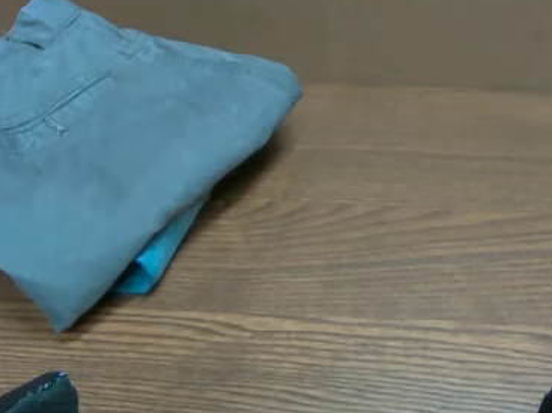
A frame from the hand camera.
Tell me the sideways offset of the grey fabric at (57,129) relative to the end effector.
Left by 17.7 centimeters
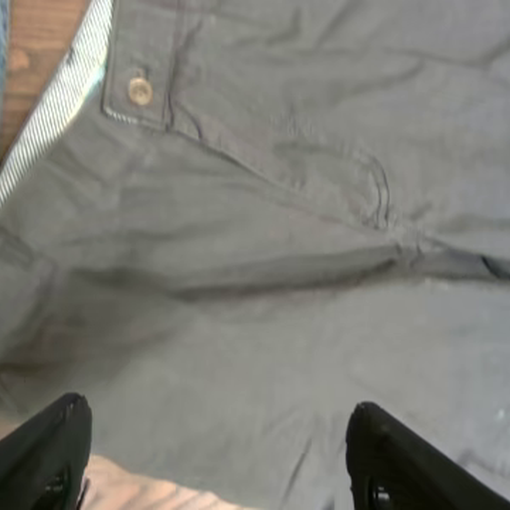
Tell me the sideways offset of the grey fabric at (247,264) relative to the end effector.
Right by 1.7 centimeters
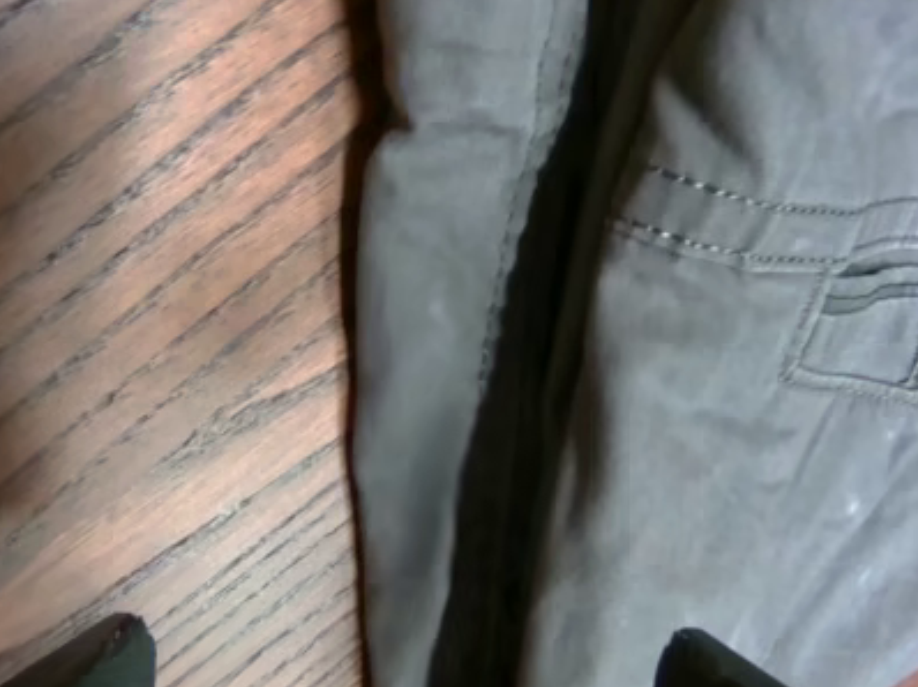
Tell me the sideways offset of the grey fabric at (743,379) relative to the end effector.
Right by 5.6 centimeters
